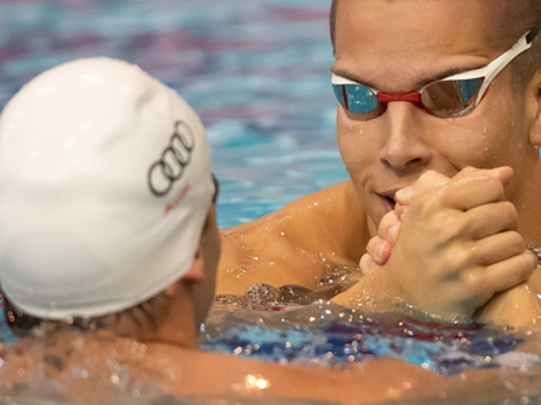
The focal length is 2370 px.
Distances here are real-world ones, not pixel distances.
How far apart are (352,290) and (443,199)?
65cm

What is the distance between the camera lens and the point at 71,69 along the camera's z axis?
515 cm

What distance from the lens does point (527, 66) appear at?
7.54 metres

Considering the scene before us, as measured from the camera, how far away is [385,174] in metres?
7.14

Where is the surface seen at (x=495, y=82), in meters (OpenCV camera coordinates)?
(0.69, -0.37, 7.25)

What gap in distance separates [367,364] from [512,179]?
225cm

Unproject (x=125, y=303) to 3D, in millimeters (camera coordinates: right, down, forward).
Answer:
(-311, 216, 5083)

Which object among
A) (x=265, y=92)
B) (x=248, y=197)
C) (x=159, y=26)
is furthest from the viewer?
(x=159, y=26)

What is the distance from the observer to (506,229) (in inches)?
250

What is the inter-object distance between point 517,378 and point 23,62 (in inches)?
547

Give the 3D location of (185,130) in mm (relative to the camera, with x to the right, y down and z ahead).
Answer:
(-189, -160, 5274)

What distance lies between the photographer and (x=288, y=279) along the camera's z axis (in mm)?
7768

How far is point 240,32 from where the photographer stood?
2155cm

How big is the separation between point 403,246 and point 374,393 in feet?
3.87

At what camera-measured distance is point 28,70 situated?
735 inches

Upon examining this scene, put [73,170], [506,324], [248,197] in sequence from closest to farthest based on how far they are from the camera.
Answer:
[73,170] < [506,324] < [248,197]

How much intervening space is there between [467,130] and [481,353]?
134 cm

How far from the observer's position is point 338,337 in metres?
6.21

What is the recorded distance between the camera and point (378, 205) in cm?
736

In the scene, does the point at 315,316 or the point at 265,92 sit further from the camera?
the point at 265,92

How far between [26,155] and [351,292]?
6.68 feet

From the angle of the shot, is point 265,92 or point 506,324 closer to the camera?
point 506,324
